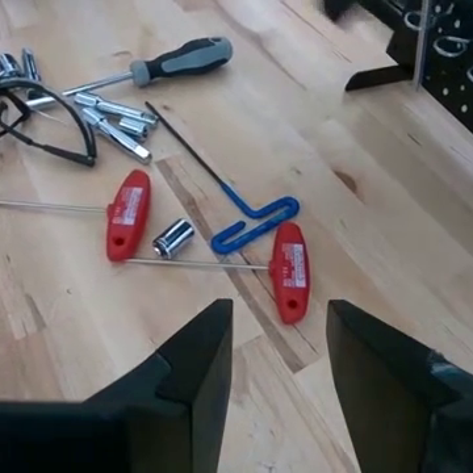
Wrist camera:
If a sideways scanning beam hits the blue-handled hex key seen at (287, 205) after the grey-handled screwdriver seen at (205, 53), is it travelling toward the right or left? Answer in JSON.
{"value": "right"}
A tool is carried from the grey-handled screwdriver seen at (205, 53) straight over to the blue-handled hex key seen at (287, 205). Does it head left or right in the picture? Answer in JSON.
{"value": "right"}
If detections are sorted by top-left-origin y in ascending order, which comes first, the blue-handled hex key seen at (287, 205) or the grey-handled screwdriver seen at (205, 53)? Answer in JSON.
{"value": "the grey-handled screwdriver"}
